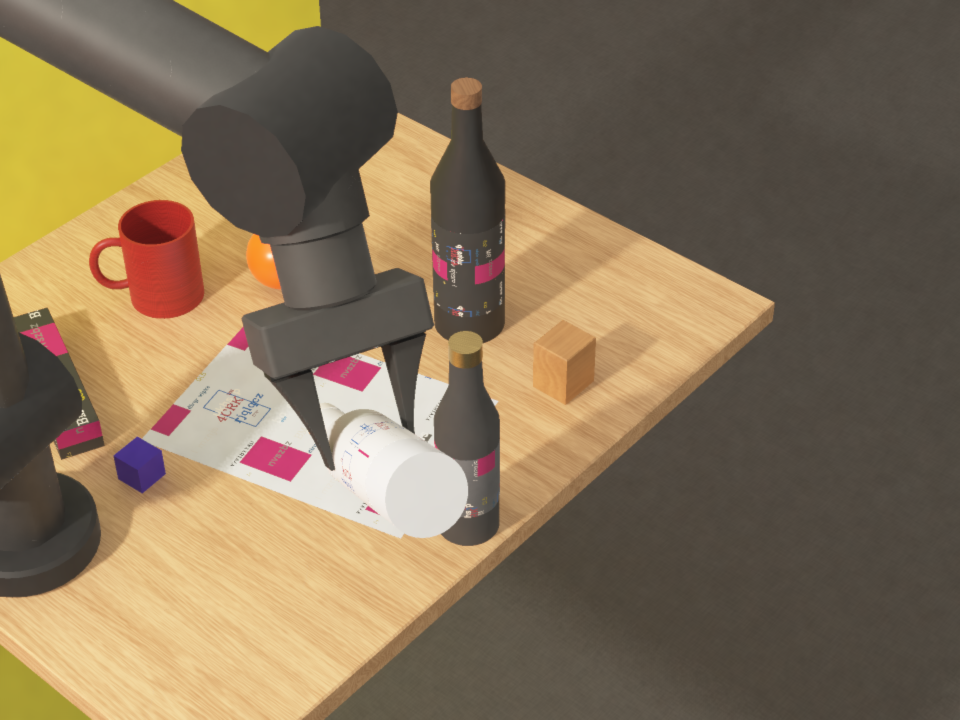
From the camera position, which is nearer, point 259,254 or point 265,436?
point 265,436

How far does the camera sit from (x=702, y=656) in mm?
2689

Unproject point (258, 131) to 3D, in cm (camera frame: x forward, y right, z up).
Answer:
(117.4, -14.5, 15.0)

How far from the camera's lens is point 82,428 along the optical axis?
5.776 feet

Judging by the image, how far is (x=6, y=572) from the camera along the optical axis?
1.621 metres

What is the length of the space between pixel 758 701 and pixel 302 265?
62.66 inches

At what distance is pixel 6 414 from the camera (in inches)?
60.20

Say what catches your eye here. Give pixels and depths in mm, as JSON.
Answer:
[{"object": "bottle", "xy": [471, 440], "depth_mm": 1594}]

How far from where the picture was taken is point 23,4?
1208mm

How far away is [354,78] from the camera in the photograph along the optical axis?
1.224 meters

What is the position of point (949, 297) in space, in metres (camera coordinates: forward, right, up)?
(3.299, 0.866, 0.115)

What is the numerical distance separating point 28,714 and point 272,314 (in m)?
1.346

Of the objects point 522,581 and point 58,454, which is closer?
point 58,454

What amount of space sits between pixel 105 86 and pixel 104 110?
0.819 m

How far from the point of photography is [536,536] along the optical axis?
112.97 inches

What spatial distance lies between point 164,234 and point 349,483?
75.9cm

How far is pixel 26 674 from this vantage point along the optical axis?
7.798 feet

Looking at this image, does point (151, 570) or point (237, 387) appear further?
point (237, 387)
